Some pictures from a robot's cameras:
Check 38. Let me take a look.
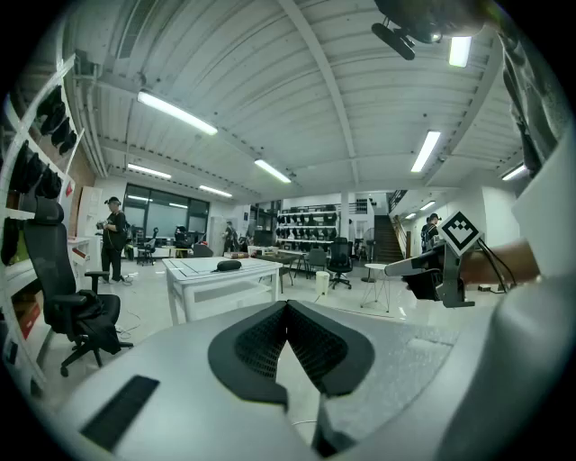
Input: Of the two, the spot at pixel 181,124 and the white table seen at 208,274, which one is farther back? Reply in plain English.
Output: The spot at pixel 181,124 is more distant.
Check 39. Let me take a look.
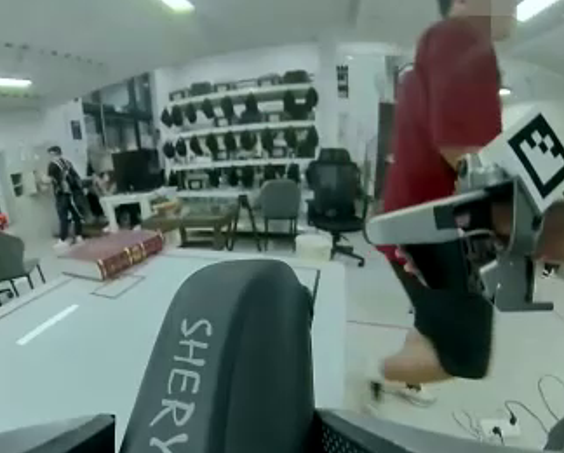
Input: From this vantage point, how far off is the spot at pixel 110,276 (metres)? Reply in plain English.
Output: I'd say 0.45 metres.
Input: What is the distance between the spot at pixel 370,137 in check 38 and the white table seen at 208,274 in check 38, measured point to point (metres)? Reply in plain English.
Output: Somewhere around 3.01 metres.
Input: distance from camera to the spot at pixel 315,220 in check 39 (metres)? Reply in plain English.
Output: Roughly 2.70 metres.
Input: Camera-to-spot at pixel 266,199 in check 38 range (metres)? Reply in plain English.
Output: It's 5.28 metres away.
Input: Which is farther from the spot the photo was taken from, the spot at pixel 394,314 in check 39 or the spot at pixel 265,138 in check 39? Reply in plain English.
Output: I think the spot at pixel 265,138 in check 39.
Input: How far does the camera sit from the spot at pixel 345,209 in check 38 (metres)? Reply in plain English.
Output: Its depth is about 3.96 metres.
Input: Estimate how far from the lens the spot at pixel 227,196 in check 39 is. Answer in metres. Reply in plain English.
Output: It's about 3.41 metres away.
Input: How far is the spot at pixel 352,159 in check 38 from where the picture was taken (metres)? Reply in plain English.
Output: It's about 2.44 metres away.
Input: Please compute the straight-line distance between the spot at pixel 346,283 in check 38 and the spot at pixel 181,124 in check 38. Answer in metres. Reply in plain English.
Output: Around 4.68 metres, point to point.
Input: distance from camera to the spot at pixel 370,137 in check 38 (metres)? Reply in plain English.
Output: Close to 1.93 metres.
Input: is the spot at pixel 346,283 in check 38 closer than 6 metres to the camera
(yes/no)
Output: yes
